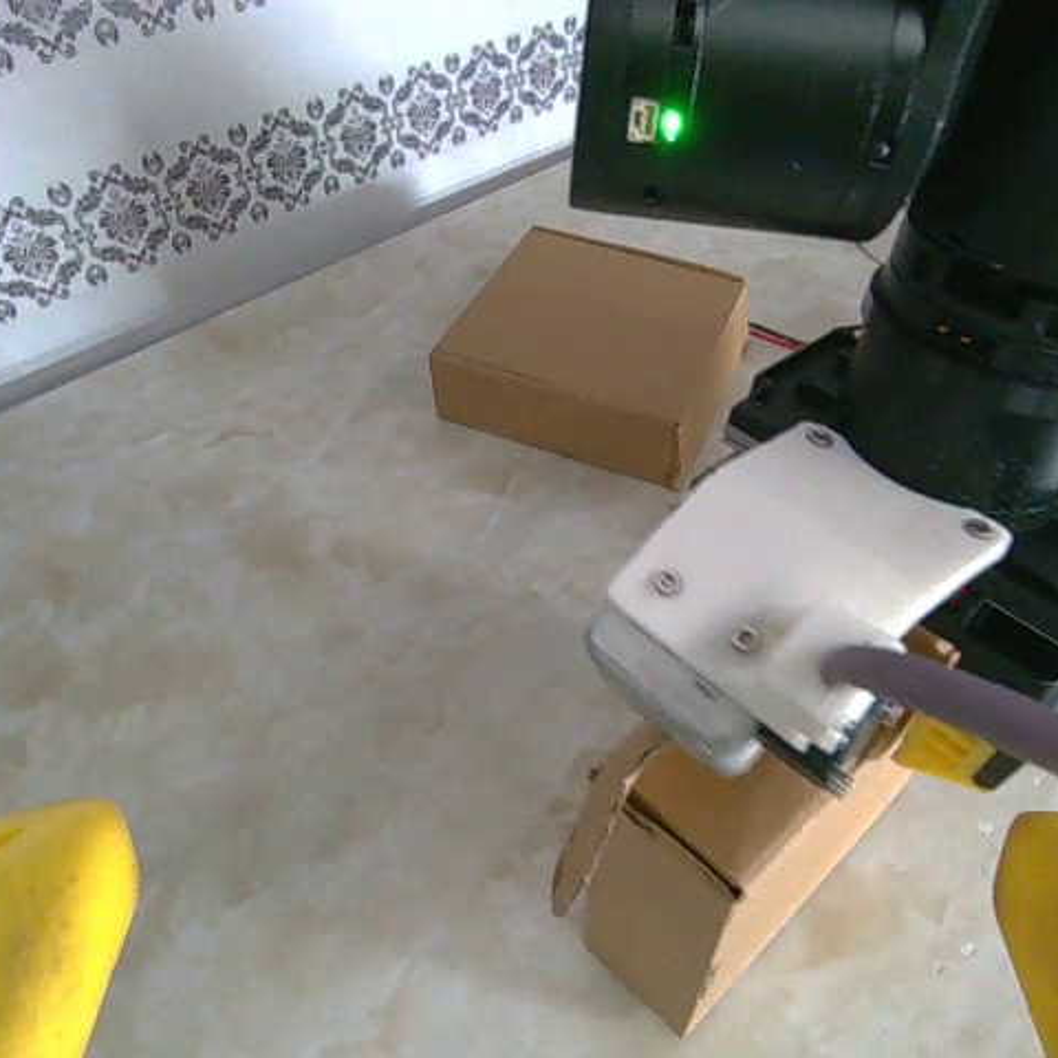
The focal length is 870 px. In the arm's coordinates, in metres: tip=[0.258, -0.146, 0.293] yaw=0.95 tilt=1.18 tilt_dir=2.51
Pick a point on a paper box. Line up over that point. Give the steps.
Paper box: at (717, 904)
Going straight down, the gripper lands: below the image
Gap right in the image ≈ 0.043 m
Gap up in the image ≈ 0.042 m
Image right, in the arm's axes = (cos(yaw), sin(yaw)) = (cos(0.95), sin(0.95)) = (0.582, 0.813)
Image up, in the arm's axes = (-sin(yaw), cos(yaw)) = (-0.813, 0.582)
Move = gap right × image right + gap up × image up = 0.043 × (0.582, 0.813) + 0.042 × (-0.813, 0.582) = (-0.009, 0.059) m
Target = tip + move = (0.258, -0.146) + (-0.009, 0.059) = (0.249, -0.087) m
Distance to move = √((-0.009)² + 0.059²) = 0.060 m
Lined up already (within 0.02 m)? 0.060 ≥ 0.02, so no
